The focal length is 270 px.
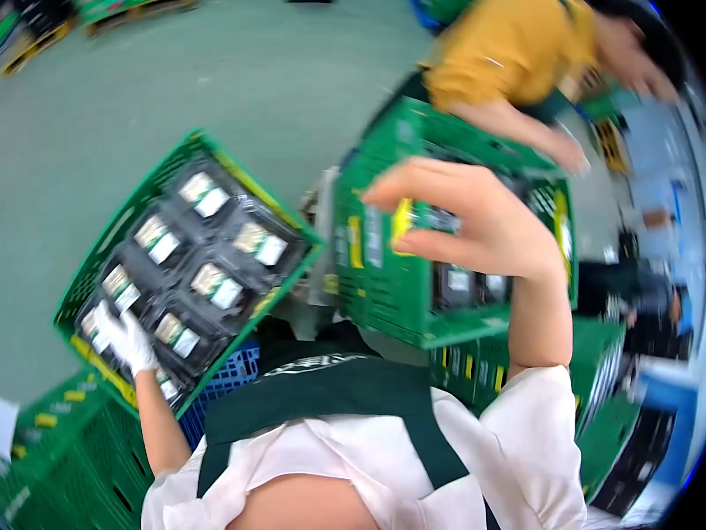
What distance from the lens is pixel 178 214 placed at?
1.585ft

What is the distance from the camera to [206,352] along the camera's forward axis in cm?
50.4

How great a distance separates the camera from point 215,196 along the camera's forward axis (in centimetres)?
50.9

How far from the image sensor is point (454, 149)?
0.54m

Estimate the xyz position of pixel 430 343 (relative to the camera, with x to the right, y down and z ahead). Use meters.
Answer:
(0.117, 0.115, 0.380)

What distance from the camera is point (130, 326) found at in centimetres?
37.3

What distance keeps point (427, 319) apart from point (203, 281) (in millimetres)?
435

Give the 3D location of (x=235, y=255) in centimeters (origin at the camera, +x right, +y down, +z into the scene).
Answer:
(-24.4, -2.1, 52.9)

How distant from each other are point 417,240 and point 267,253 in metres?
0.43

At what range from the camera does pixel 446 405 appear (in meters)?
0.22

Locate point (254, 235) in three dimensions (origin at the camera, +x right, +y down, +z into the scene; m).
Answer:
(-0.202, -0.061, 0.535)

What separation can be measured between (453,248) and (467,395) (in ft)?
4.41

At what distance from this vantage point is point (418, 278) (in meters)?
0.39

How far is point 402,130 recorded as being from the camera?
0.40 metres

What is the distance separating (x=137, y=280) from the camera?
1.463ft

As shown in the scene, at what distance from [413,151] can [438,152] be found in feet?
0.54
